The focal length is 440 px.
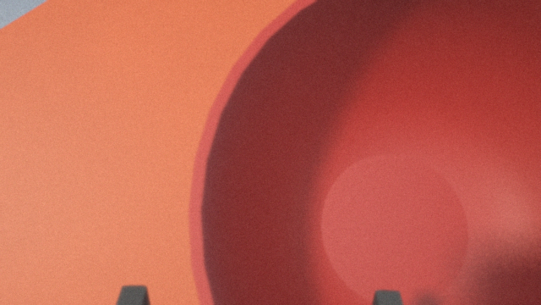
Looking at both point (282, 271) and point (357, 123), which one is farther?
point (357, 123)

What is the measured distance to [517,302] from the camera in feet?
0.527

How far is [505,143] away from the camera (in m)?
0.172

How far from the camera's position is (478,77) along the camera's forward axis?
166 mm

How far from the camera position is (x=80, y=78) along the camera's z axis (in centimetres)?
17.9

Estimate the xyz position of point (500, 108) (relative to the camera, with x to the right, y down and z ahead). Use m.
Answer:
(0.088, -0.017, 0.168)

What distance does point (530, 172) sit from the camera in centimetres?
16.9

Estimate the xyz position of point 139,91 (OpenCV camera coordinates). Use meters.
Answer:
(-0.054, -0.025, 0.180)

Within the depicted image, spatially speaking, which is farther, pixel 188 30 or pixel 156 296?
pixel 188 30

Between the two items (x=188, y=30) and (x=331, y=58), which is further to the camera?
(x=188, y=30)

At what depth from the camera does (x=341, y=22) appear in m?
0.142

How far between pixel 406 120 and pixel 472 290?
0.070m

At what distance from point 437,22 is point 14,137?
16.4cm

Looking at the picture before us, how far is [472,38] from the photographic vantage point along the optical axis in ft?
0.512

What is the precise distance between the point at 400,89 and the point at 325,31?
48mm

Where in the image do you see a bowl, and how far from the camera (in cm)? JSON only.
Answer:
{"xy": [375, 158], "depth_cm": 17.8}

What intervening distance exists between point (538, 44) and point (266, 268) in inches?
4.72

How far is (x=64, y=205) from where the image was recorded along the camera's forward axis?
6.54 inches
